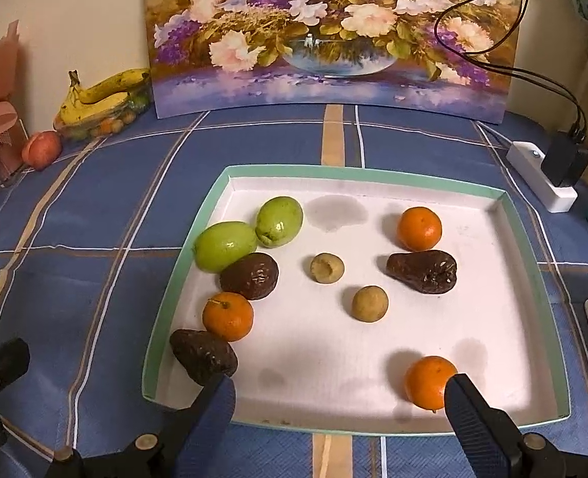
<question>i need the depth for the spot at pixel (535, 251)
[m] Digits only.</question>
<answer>0.254</answer>
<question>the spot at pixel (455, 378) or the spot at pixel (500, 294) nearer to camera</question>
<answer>spot at pixel (455, 378)</answer>
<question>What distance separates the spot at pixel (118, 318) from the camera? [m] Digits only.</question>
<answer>0.241</answer>
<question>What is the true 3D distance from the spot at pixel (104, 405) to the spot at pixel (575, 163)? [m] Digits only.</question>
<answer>0.528</answer>
